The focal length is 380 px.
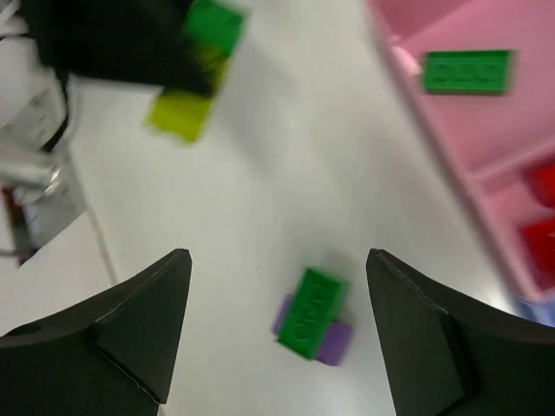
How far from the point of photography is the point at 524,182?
0.261m

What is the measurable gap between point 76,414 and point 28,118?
1.837 ft

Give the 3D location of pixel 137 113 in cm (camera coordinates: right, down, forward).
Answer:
(-16.3, -11.0, 44.2)

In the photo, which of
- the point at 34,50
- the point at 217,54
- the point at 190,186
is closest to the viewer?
the point at 34,50

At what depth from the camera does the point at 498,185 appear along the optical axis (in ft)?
0.811

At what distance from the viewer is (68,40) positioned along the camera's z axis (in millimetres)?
189

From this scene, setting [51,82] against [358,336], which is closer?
[358,336]

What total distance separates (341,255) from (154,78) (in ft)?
0.640

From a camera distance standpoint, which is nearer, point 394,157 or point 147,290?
point 147,290

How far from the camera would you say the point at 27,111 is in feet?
1.701

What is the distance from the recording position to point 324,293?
28.7cm

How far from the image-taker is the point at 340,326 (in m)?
0.291

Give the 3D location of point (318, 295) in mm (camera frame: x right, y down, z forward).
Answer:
(31, 66, 289)

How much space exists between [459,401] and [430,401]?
0.054 ft

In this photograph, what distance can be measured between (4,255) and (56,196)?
0.116 meters

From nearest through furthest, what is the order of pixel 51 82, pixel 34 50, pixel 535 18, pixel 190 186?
pixel 34 50
pixel 535 18
pixel 190 186
pixel 51 82

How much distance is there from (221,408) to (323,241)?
0.174 meters

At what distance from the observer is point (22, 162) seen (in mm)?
444

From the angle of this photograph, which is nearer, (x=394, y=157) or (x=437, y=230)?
(x=437, y=230)

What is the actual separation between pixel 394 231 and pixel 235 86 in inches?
8.51

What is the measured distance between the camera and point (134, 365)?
0.094 meters

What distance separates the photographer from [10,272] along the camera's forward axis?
486mm

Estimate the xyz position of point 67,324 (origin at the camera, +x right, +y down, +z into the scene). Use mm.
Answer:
(-43, 24, 79)
